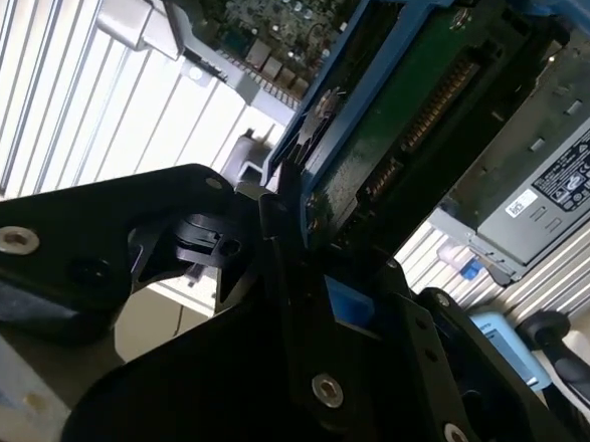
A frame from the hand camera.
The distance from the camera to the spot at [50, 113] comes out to 49.1 cm.
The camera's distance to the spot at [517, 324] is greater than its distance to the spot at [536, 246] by 26.6 cm.
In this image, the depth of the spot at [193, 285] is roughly 61.1 cm.
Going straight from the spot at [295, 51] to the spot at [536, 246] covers 30.6 cm.
